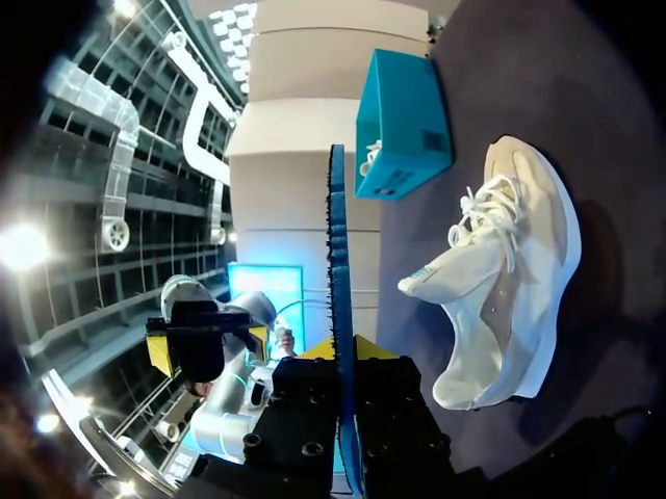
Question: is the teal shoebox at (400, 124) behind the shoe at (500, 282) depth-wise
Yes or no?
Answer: yes

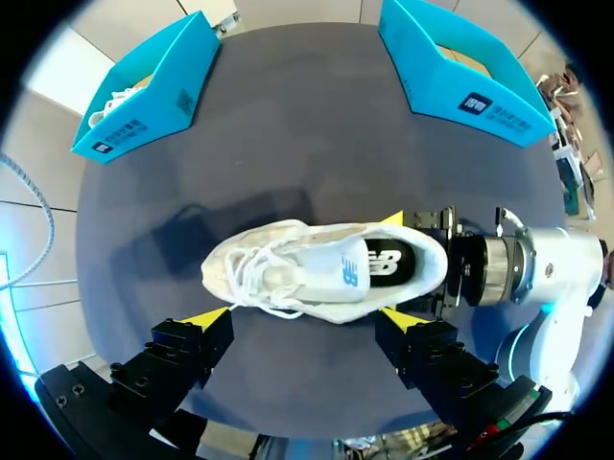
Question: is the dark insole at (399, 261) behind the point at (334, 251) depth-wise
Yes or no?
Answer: yes

